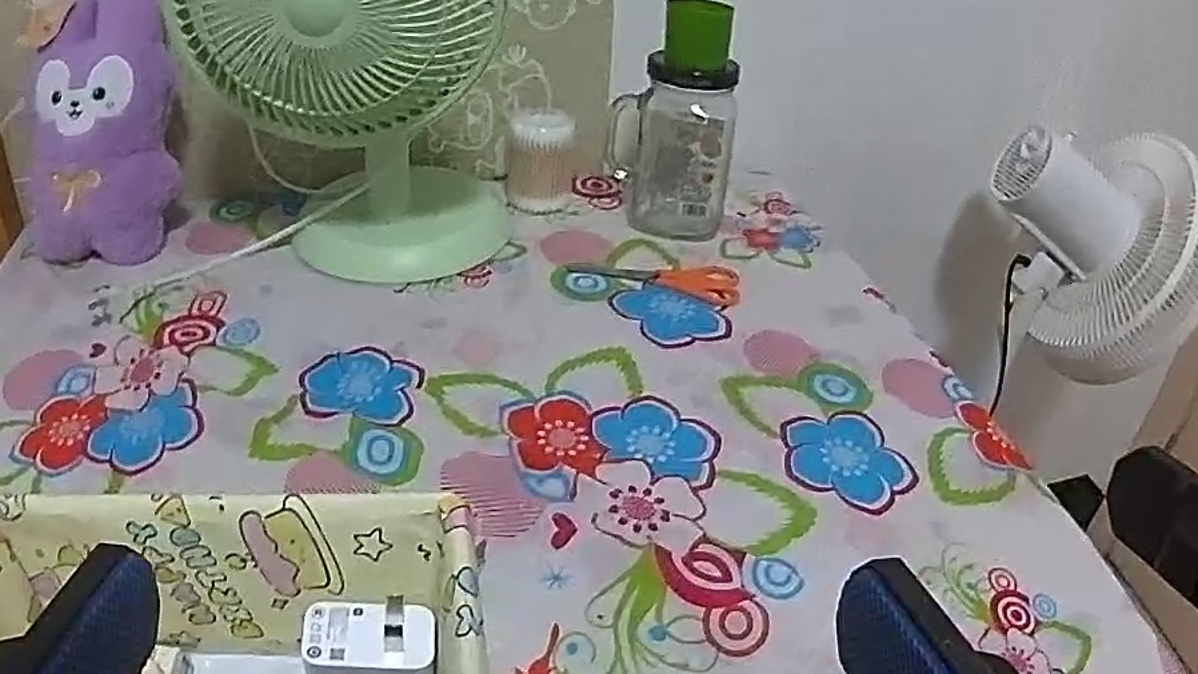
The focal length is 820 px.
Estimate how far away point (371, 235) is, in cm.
59.9
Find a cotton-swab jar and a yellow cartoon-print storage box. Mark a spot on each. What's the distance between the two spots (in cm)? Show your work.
Cotton-swab jar: pixel (538, 134), depth ≈ 65.1 cm
Yellow cartoon-print storage box: pixel (242, 562), depth ≈ 28.1 cm
Difference across the image ≈ 27.0 cm
Depth difference = 65.1 - 28.1 = 37.0 cm
Straight-line distance = sqrt(difference across the image^2 + depth difference^2) = sqrt(27.0^2 + 37.0^2) = 45.8 cm
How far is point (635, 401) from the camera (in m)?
0.471
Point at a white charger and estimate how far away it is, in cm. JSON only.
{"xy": [367, 653], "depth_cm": 26.1}
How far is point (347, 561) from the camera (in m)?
0.283
